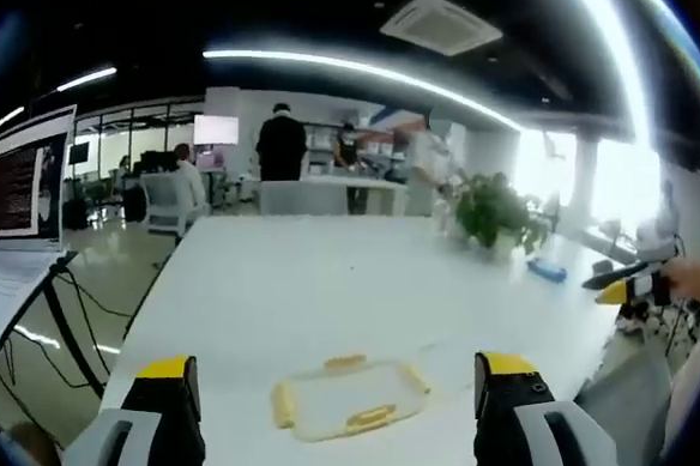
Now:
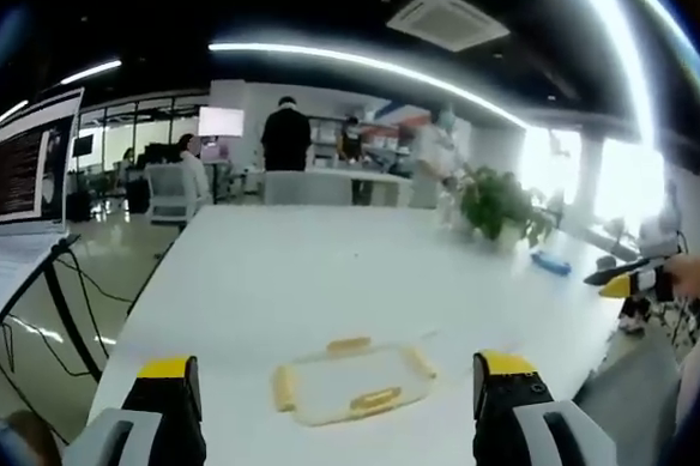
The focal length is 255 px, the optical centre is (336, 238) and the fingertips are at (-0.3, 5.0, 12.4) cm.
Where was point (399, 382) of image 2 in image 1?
[394, 399]
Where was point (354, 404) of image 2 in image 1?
[350, 420]
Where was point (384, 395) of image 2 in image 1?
[379, 412]
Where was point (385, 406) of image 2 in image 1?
[380, 422]
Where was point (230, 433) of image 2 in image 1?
[231, 448]
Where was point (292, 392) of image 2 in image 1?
[291, 409]
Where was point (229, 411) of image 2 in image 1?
[230, 427]
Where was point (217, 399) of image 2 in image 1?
[219, 416]
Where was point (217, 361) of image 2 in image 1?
[217, 377]
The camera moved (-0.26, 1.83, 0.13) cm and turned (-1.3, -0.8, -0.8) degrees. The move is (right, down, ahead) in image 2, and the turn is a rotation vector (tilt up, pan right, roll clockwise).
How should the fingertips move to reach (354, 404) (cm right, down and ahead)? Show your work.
Match in image 1: (350, 420)
Lens distortion: too large to triangulate
Depth ~ 22.8 cm
Right of the camera ~ 1.9 cm
Down from the camera ~ 17.6 cm
Offset = (right, down, depth) - fingertips = (1.9, 17.6, 22.8) - (-0.3, 5.0, 12.4) = (2.2, 12.6, 10.4) cm
Between the fingers? no
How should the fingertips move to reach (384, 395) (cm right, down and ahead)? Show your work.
Match in image 1: (379, 412)
Lens distortion: too large to triangulate
Depth ~ 23.2 cm
Right of the camera ~ 5.1 cm
Down from the camera ~ 16.9 cm
Offset = (right, down, depth) - fingertips = (5.1, 16.9, 23.2) - (-0.3, 5.0, 12.4) = (5.4, 11.9, 10.8) cm
Between the fingers? no
